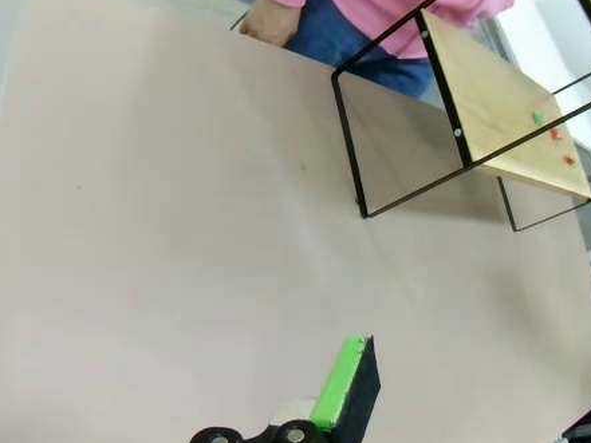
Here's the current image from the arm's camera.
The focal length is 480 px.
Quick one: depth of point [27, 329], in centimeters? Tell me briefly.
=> The camera's distance to point [27, 329] comes out to 33.0 centimeters.
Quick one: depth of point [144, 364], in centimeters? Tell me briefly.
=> The camera's distance to point [144, 364] comes out to 40.6 centimeters.
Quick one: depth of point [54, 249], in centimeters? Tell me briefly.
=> The camera's distance to point [54, 249] comes out to 37.8 centimeters.
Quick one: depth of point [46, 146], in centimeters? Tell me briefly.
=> The camera's distance to point [46, 146] comes out to 40.6 centimeters.
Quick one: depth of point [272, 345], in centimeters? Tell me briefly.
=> The camera's distance to point [272, 345] comes out to 50.6 centimeters.
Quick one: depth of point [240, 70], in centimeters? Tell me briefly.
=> The camera's distance to point [240, 70] comes out to 67.9 centimeters.
